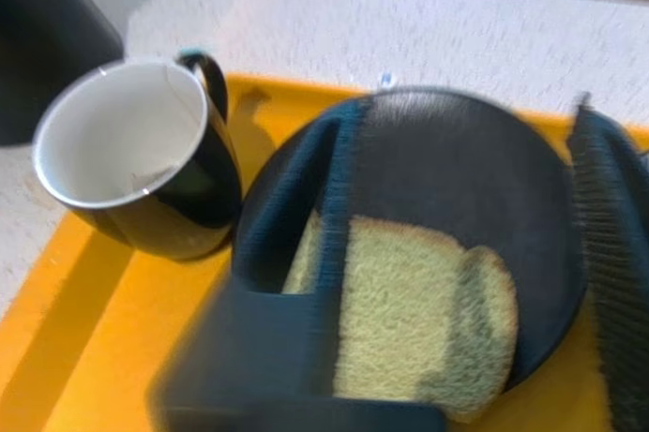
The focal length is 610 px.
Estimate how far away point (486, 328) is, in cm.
29.5
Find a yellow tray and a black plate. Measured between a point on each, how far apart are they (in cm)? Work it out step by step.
Yellow tray: at (109, 302), depth ~ 35.5 cm
Black plate: at (459, 173), depth ~ 36.5 cm
Offset in the image plane ~ 22.1 cm
Depth offset = 36.5 - 35.5 = 1.0 cm
Distance = sqrt(offset in the image plane**2 + depth offset**2) = sqrt(22.1**2 + 1.0**2) = 22.1 cm
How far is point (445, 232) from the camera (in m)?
0.346
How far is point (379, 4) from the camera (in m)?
0.466
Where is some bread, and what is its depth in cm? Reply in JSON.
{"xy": [430, 319], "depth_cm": 30.0}
